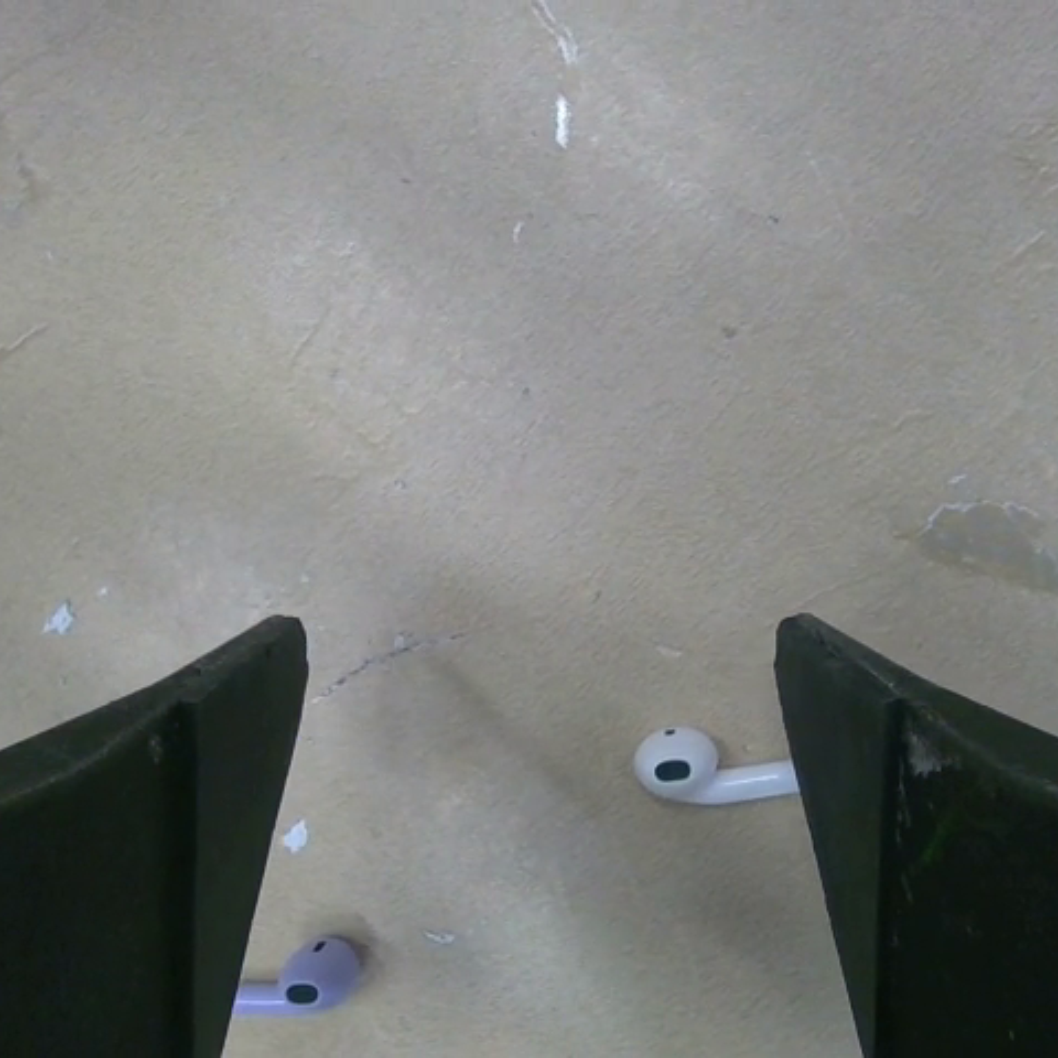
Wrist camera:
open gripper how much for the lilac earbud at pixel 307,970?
About 1.1 cm
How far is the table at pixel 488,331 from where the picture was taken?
About 17.4 cm
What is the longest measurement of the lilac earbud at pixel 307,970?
About 2.8 cm
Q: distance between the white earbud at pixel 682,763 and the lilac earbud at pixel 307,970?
About 8.5 cm
